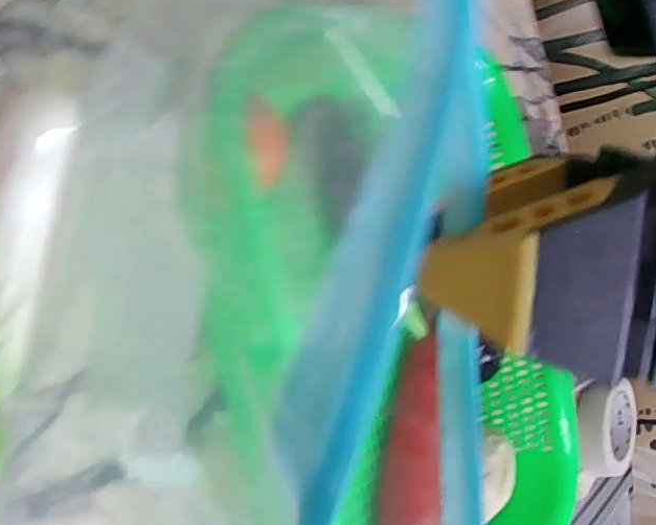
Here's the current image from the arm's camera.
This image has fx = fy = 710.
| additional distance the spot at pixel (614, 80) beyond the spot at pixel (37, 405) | 485 mm |
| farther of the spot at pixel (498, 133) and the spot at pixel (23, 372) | the spot at pixel (498, 133) |
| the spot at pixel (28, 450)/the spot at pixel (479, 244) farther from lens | the spot at pixel (28, 450) |
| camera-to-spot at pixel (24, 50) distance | 311 mm |
